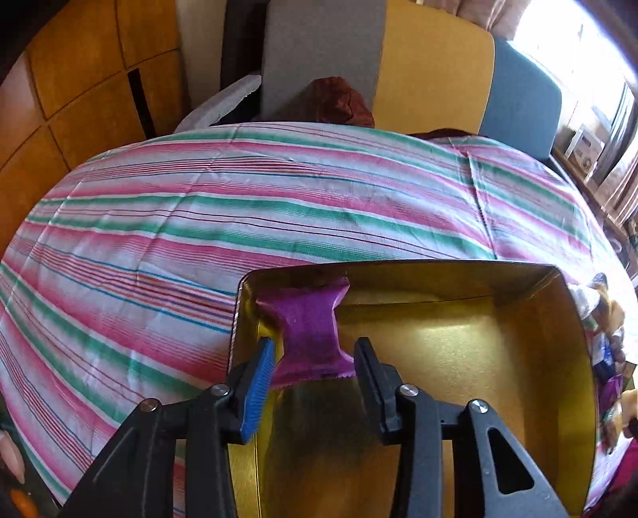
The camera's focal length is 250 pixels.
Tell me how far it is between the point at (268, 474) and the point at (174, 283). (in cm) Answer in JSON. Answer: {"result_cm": 16.4}
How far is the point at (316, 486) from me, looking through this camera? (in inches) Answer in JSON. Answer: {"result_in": 4.5}
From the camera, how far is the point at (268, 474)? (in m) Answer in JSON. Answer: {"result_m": 0.117}
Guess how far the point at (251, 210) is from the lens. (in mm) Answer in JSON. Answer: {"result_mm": 226}
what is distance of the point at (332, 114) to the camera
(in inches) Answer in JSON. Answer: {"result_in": 22.4}
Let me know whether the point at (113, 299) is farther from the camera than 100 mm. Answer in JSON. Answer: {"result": true}
